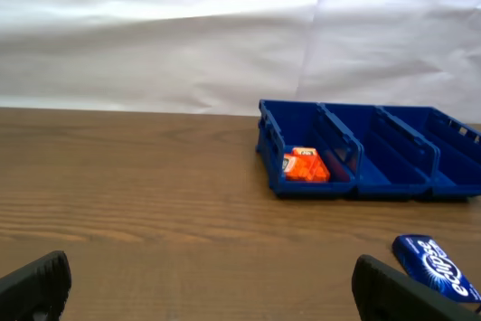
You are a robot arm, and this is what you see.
State the lateral offset of the blue packet with respect to the gripper tips.
Right 20.0 centimetres

What forward distance along the tool axis separates the fingertips from the blue packet?
14.1 centimetres

